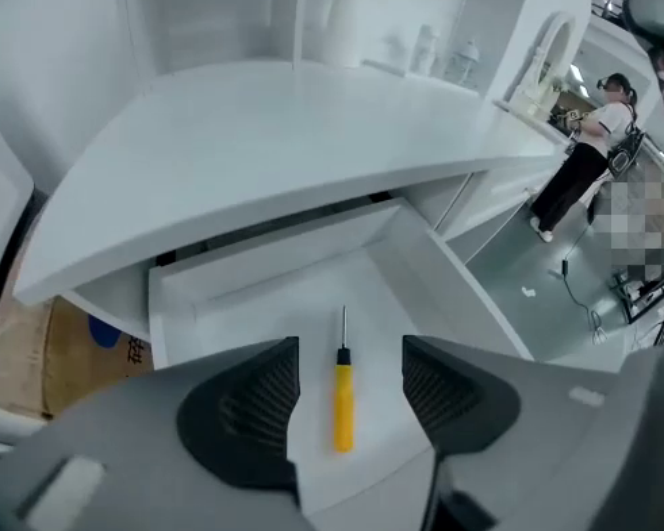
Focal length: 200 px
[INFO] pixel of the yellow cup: Not in the image.
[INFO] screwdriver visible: True.
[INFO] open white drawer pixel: [223, 293]
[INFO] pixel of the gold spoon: Not in frame.
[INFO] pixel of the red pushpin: Not in this picture.
